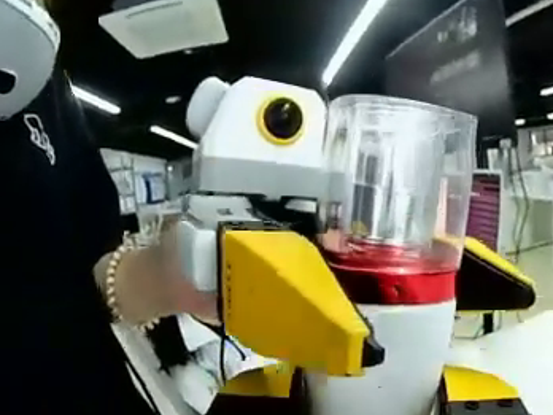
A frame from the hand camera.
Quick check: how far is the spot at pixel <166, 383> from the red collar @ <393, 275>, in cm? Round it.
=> Approximately 86 cm.
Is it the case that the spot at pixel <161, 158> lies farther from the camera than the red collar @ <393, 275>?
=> Yes.
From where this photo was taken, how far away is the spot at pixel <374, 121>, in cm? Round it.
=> Approximately 7 cm.
